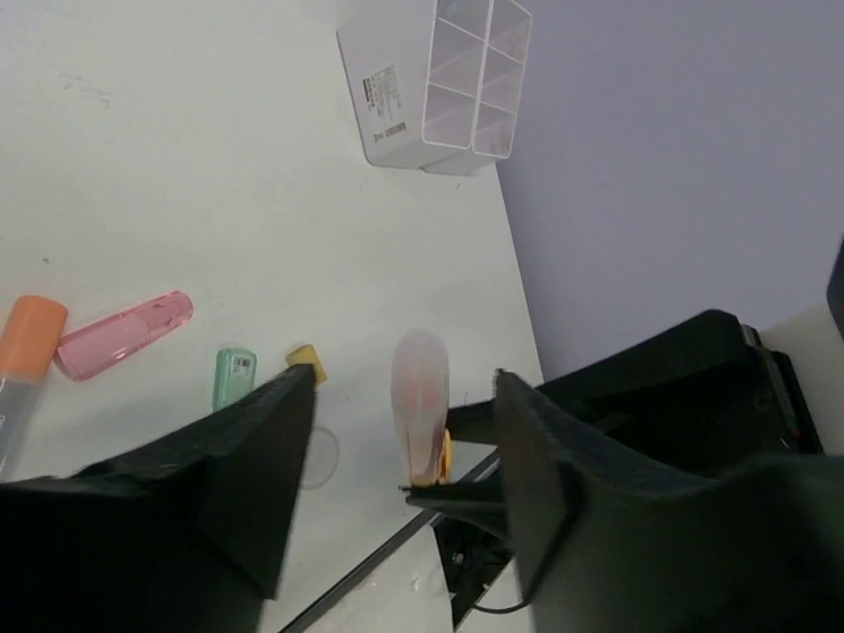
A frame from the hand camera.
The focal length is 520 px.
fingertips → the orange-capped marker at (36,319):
22.4 cm.
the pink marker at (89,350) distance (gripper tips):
22.3 cm.
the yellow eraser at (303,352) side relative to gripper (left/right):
Left.
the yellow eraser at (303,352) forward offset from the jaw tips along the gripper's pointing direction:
15.8 cm.
